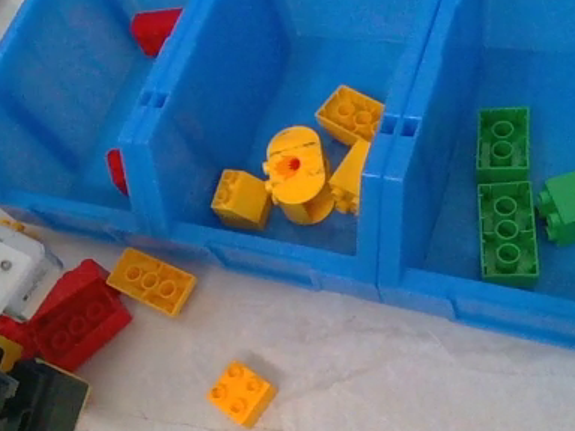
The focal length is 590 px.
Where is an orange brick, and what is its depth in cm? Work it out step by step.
Location: (241, 392)
Edge pixels: (219, 378), (264, 410)
Size in the image = √((264 − 219)² + (410 − 378)²) = 55 px
Physical size ≈ 3.5 cm
Distance from the camera = focal length × physical size ÷ size in the image = 590 × 3.5 ÷ 55 = 37.5 cm
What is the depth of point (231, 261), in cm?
39.0
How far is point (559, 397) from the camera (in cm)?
33.6
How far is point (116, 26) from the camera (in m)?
0.511
